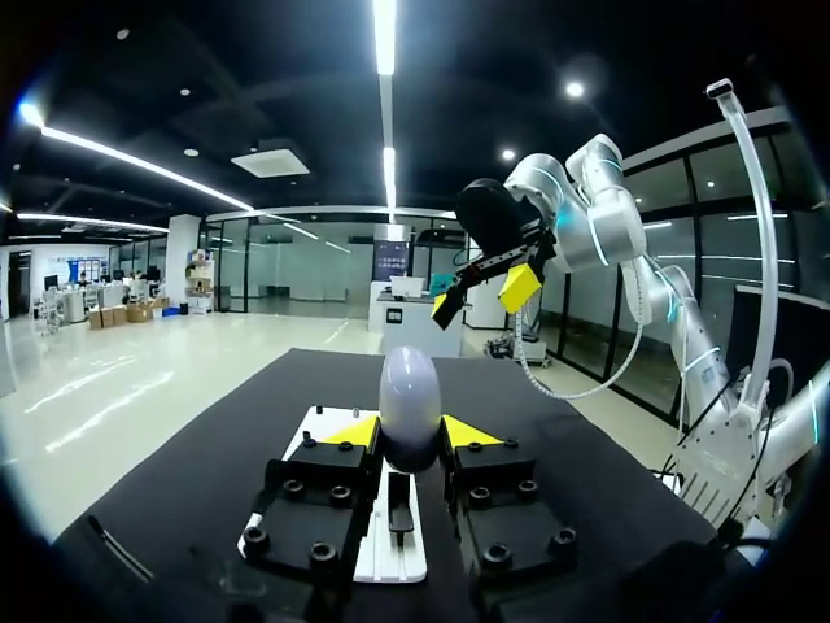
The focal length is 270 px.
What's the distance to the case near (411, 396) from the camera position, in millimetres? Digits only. 96
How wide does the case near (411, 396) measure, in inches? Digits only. 0.9
